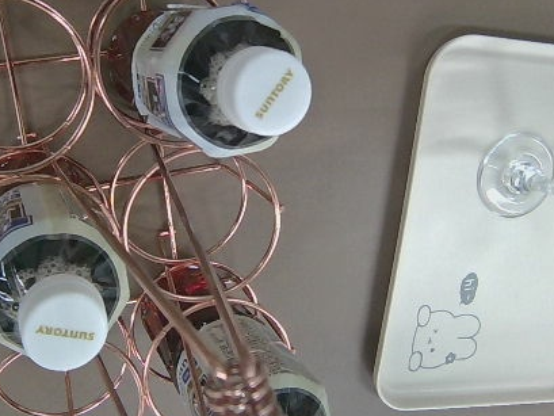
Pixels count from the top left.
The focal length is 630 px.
What distance separates the spot at pixel (x=396, y=65) from the camera? 46.8 cm.
Tell me the distance from the viewpoint to the spot at pixel (x=535, y=153). 52.4 cm.
Is the spot at pixel (x=482, y=411) in excess of 100 cm from the lens? No.
Please report the distance between the lens and the spot at pixel (x=123, y=344). 46.1 cm.
Which is farther out, the spot at pixel (x=253, y=165) or the spot at pixel (x=33, y=189)? The spot at pixel (x=253, y=165).
Find the distance between the spot at pixel (x=12, y=385) and the camera. 44.1 cm.
Please determine how far apart the spot at pixel (x=396, y=65) and the spot at pixel (x=33, y=189) are. 27.7 cm.
